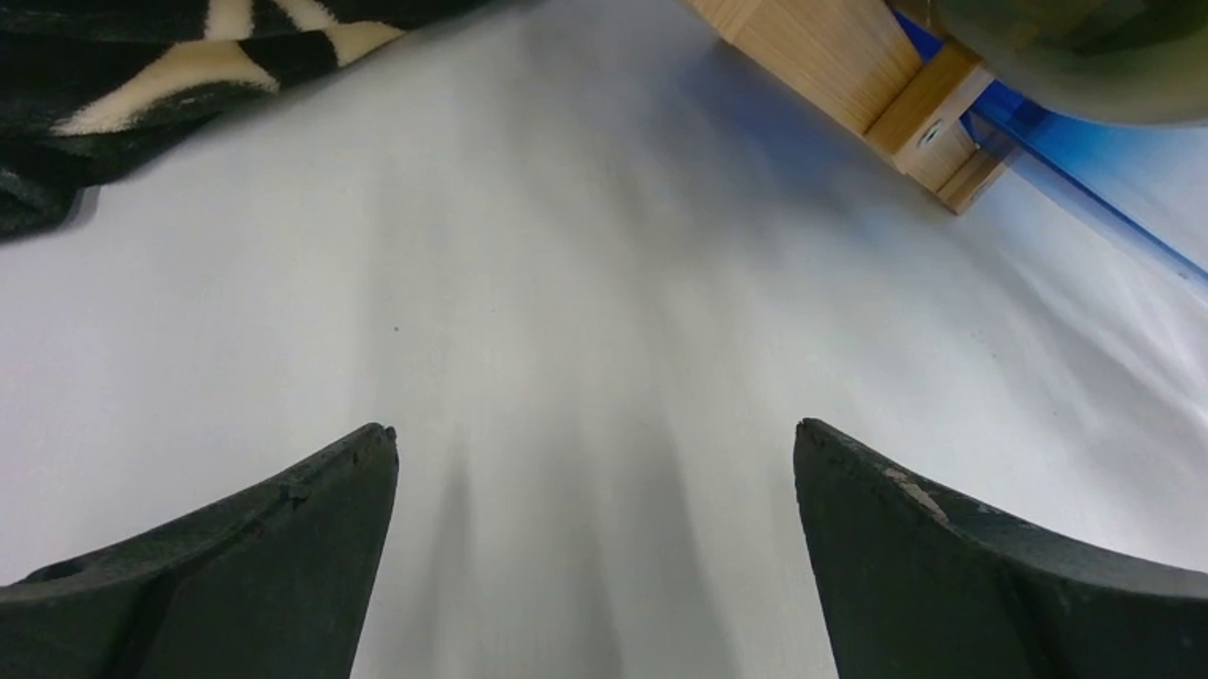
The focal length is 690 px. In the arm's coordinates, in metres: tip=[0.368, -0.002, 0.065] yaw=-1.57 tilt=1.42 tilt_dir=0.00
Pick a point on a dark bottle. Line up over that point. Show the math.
Dark bottle: pixel (1126, 45)
Spot straight below the gripper: (596, 512)
Error right in the image ≈ 0.072 m
Error up in the image ≈ 0.020 m
Image right, in the arm's axes = (cos(yaw), sin(yaw)) = (cos(-1.57), sin(-1.57)) = (0.001, -1.000)
Image up, in the arm's axes = (-sin(yaw), cos(yaw)) = (1.000, 0.001)
Move = error right × image right + error up × image up = 0.072 × (0.001, -1.000) + 0.020 × (1.000, 0.001) = (0.020, -0.072) m
New position = tip + move = (0.368, -0.002) + (0.020, -0.072) = (0.388, -0.074) m
Distance to move = √(0.020² + (-0.072)²) = 0.075 m
Lined up already (within 0.02 m)? 0.075 ≥ 0.02, so no
